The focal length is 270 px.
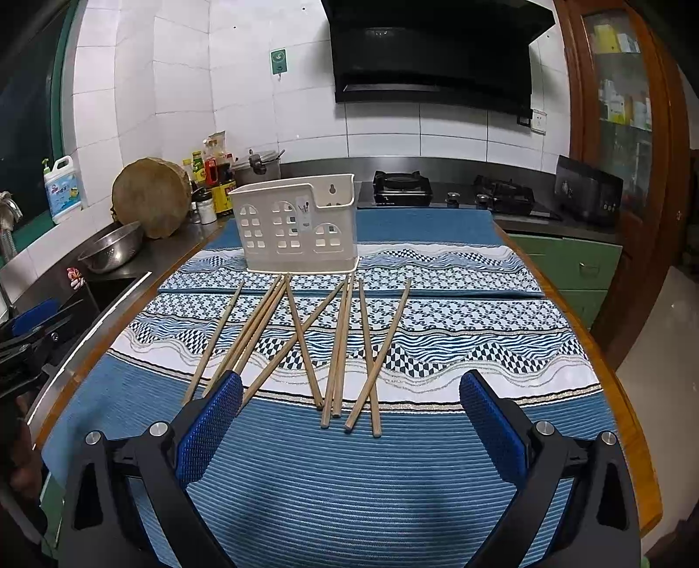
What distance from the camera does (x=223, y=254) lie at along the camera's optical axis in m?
0.526

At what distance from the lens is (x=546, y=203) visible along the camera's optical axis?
860mm

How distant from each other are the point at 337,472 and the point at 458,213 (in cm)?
57.9

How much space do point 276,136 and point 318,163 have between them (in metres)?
0.249

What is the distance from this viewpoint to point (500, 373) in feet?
0.769

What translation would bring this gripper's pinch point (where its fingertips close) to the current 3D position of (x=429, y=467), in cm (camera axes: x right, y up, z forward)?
(6.2, -9.6, 4.4)

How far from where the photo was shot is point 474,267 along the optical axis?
1.328 ft

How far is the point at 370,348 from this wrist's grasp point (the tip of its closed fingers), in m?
0.155

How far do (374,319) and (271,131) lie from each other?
1153 millimetres

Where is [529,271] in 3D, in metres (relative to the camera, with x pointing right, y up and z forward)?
(0.297, 0.042, 0.370)

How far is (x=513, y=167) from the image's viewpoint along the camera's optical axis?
100.2 cm

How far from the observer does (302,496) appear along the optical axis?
0.161 m

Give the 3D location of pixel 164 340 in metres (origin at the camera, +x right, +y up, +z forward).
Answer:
(-0.262, -0.061, 0.316)

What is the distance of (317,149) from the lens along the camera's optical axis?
109.8 centimetres

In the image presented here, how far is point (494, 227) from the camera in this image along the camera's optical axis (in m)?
0.539

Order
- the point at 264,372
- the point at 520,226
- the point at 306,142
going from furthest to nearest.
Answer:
the point at 306,142
the point at 520,226
the point at 264,372

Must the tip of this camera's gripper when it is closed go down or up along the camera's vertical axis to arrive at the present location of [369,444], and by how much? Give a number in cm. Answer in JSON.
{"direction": "down", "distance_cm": 8.4}

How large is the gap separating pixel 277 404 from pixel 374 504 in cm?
12.8

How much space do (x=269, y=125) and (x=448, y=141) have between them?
83.0 cm

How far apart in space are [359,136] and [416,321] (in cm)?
104.7

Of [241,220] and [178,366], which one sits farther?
[241,220]

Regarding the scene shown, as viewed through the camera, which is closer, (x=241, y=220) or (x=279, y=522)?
(x=279, y=522)

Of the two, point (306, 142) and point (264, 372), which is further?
point (306, 142)

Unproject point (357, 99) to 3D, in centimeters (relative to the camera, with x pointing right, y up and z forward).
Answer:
(3.6, 82.9, 90.6)

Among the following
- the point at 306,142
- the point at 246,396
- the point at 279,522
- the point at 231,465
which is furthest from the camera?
the point at 306,142

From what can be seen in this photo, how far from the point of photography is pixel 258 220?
1.261 feet

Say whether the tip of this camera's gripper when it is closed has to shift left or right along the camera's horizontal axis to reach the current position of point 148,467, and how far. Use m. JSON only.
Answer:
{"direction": "left", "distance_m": 0.053}
